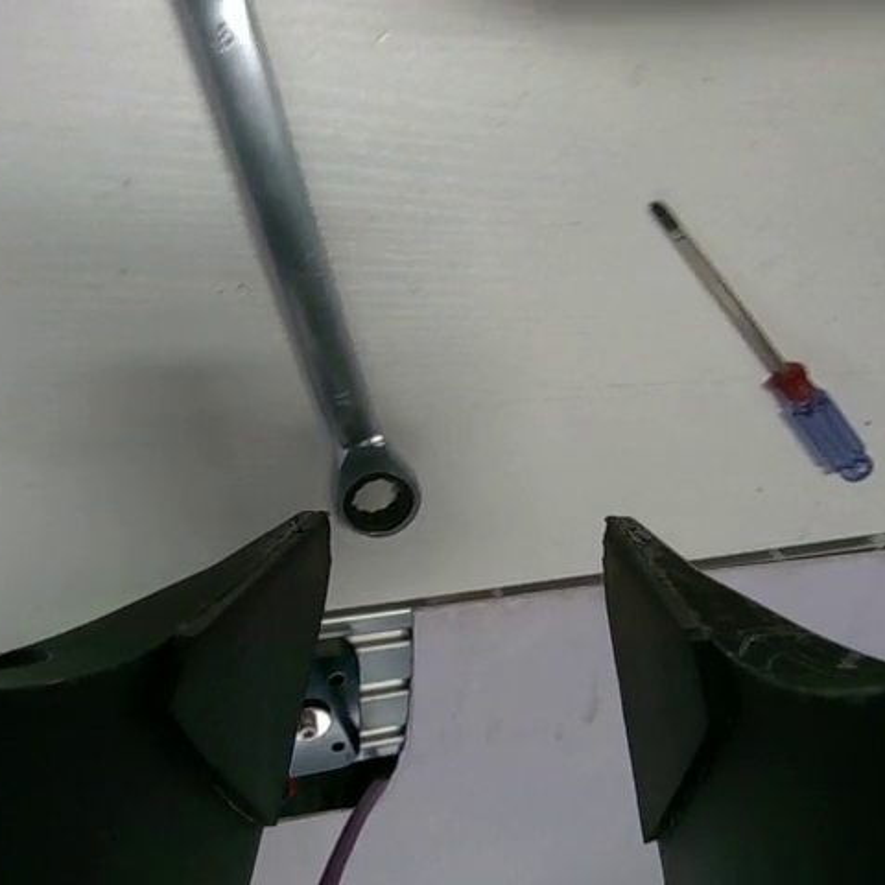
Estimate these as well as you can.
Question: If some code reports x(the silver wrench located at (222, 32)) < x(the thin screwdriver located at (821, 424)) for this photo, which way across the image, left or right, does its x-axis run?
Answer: right

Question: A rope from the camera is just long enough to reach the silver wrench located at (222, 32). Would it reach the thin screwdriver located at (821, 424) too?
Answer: no

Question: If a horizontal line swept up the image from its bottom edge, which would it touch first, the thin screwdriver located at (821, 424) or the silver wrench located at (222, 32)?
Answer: the thin screwdriver

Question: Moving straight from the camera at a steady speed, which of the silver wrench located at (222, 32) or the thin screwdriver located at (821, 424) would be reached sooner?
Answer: the silver wrench

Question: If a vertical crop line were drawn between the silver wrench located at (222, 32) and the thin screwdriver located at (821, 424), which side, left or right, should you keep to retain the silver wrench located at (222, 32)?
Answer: left

